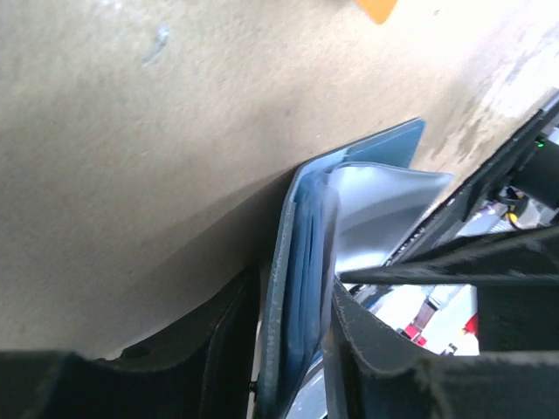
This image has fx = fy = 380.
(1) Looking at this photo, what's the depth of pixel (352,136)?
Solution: Somewhere near 5 in.
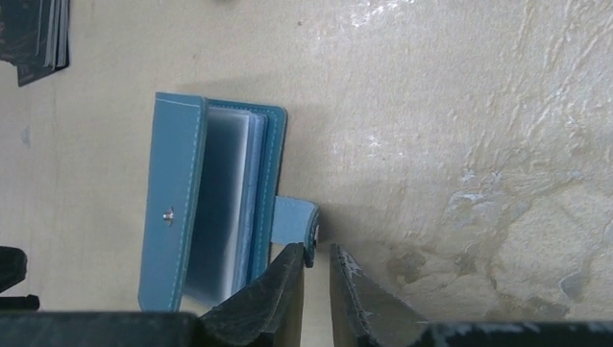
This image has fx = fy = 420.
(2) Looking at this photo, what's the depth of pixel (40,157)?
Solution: Somewhere near 13 in.
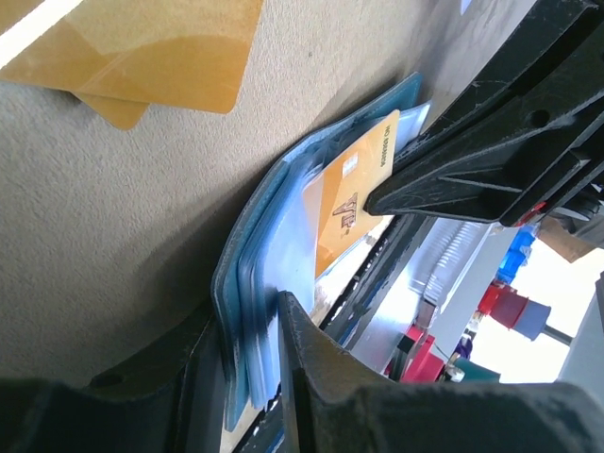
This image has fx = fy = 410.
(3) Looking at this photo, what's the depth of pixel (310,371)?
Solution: Somewhere near 3 in.
